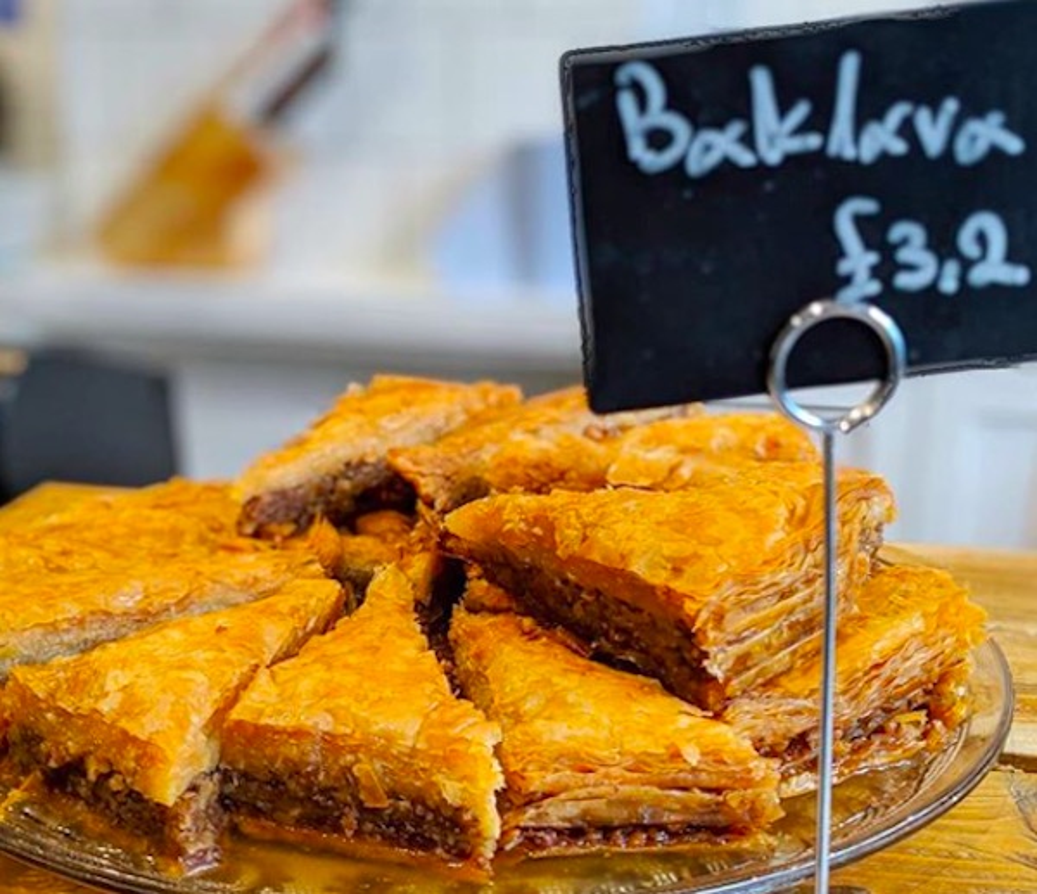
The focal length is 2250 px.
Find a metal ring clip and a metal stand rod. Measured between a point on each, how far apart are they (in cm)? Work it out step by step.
Metal ring clip: pixel (818, 319), depth ≈ 48.0 cm
Metal stand rod: pixel (828, 671), depth ≈ 50.9 cm
Offset across the image ≈ 7.8 cm
Depth offset = 50.9 - 48.0 = 2.9 cm
Total distance = √(offset across the image² + depth offset²) = √(7.8² + 2.9²) = 8.3 cm
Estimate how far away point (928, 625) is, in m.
0.599
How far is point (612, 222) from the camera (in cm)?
48.1
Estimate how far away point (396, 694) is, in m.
0.565
